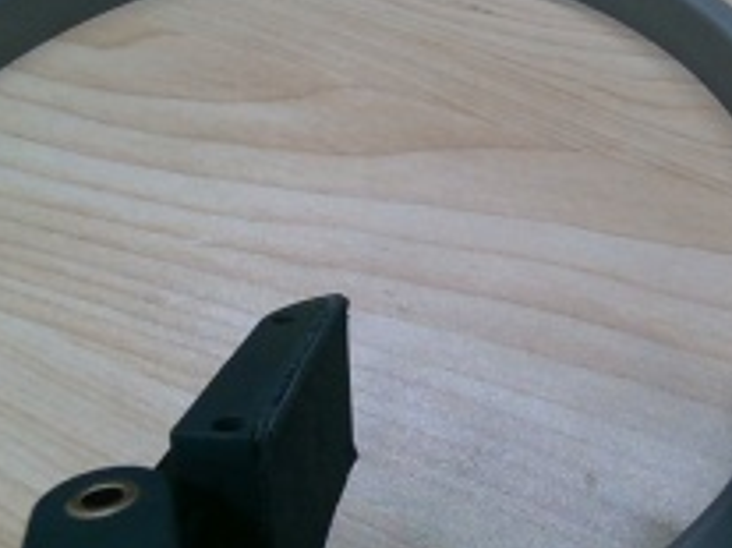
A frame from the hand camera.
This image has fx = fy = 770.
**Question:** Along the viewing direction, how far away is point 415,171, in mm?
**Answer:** 167 mm from the camera.

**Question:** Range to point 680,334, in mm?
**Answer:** Looks like 133 mm.

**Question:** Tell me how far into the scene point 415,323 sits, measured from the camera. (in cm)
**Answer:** That's 14.2 cm.

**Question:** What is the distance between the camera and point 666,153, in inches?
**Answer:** Looks like 6.4 in.

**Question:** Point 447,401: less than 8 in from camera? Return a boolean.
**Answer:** True

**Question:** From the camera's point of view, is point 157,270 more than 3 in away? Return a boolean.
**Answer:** True

